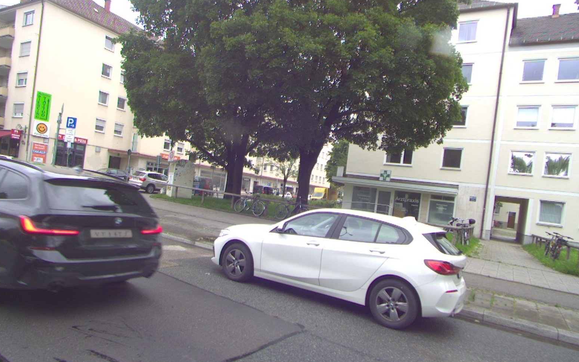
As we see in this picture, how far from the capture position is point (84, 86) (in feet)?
119

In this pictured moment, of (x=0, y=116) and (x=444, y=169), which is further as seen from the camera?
(x=0, y=116)

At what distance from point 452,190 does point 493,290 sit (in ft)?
62.2

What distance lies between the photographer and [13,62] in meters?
35.1

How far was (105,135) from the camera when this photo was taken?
3850cm

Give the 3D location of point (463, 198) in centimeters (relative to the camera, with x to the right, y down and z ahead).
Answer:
(1213, 120, 2568)

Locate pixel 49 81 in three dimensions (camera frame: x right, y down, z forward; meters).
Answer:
(-21.71, -8.67, 33.50)

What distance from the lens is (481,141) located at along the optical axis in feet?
83.5

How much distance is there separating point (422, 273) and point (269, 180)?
59.7 meters

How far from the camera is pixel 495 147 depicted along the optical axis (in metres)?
25.0

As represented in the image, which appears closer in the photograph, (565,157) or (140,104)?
(140,104)

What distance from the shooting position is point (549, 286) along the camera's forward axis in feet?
27.5

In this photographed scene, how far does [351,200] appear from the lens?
2965 cm

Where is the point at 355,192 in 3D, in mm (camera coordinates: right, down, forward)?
(5265, 936, 29567)

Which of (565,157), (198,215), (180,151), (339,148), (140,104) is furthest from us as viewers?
(339,148)

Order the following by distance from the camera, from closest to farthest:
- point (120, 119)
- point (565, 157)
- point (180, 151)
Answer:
point (565, 157), point (120, 119), point (180, 151)

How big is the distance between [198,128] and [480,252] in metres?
18.1

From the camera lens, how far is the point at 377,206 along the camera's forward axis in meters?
28.6

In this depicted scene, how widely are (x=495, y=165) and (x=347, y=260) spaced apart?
23.7m

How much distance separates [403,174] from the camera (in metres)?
27.8

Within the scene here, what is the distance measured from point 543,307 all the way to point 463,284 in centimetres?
290

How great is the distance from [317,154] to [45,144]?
28809mm

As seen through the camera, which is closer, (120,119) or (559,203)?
(559,203)
